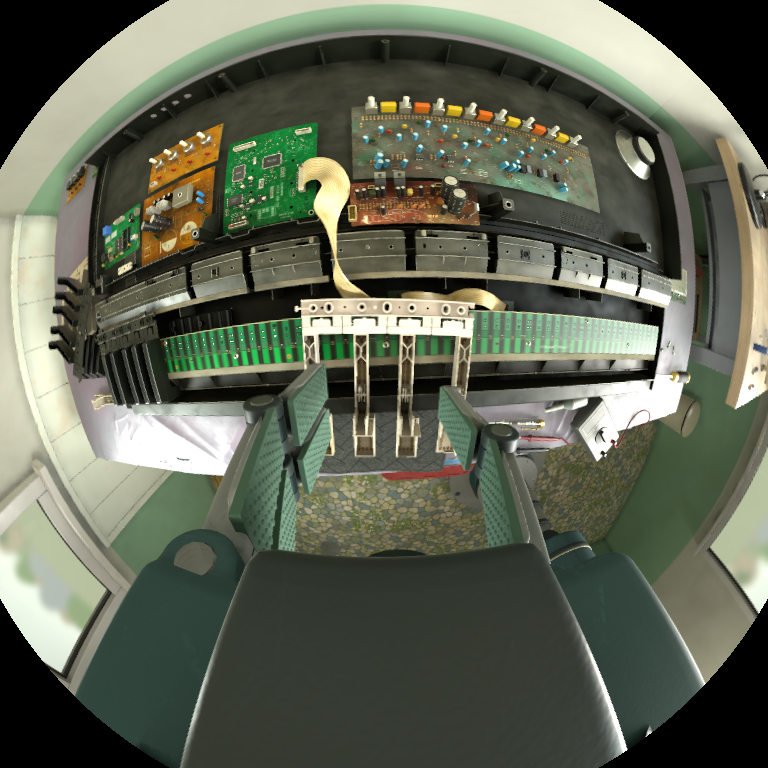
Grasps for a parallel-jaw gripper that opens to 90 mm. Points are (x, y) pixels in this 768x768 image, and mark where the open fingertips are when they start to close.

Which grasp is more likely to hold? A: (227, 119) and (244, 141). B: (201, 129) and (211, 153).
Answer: B

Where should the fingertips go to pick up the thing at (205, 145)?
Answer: [[197, 151], [217, 129]]

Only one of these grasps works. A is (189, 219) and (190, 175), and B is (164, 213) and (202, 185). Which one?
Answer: A

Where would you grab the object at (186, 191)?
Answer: [[184, 223], [186, 175]]

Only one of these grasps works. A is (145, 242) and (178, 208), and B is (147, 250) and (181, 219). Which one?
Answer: A

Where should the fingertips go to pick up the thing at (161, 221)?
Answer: [[145, 237], [176, 211]]

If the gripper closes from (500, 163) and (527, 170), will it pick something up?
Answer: No

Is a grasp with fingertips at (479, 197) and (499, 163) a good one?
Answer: No

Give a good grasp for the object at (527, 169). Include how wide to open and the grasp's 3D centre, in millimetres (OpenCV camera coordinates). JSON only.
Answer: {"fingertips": [[511, 154], [517, 179]], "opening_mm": 35, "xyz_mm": [144, -240, 198]}

